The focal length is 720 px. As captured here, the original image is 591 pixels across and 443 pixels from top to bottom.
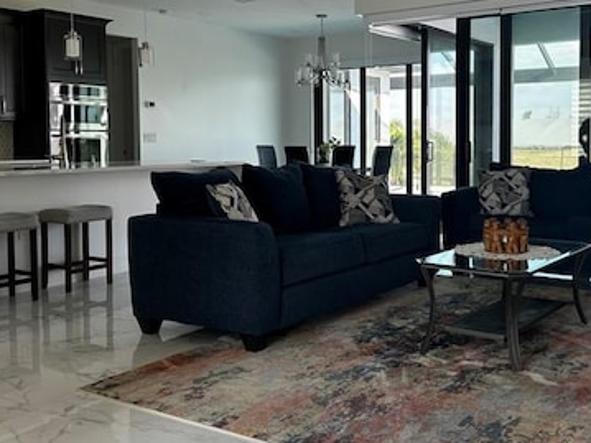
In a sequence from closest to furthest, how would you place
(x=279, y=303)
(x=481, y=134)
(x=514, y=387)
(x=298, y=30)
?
(x=514, y=387) → (x=279, y=303) → (x=481, y=134) → (x=298, y=30)

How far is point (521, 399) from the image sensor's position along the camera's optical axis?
3028mm

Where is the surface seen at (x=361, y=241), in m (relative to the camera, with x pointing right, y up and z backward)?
(0.42, -0.12, -4.50)

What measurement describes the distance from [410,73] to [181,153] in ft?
11.5

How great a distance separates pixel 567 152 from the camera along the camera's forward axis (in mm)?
6648

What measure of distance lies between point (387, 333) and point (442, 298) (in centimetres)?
97

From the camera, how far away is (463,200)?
6073 mm

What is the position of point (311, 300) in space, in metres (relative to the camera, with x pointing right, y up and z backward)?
(0.10, -0.44, -4.05)

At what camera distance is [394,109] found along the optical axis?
11.0 m

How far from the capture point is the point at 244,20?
9849 millimetres

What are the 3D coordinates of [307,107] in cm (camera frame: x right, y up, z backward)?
(19, 187, -1165)

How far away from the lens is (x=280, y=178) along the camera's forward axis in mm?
4883

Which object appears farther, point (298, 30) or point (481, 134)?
point (298, 30)

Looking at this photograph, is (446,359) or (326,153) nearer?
(446,359)

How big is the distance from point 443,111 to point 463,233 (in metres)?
3.03

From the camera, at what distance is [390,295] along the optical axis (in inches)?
199

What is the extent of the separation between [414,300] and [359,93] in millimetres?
6817

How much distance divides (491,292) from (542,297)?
351mm

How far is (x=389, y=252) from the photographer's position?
4.80m

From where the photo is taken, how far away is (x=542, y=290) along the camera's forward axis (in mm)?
5107

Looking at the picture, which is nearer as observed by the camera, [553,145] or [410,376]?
[410,376]

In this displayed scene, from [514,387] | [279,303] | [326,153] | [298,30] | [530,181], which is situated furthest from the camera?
[298,30]

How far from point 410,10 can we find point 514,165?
182 centimetres
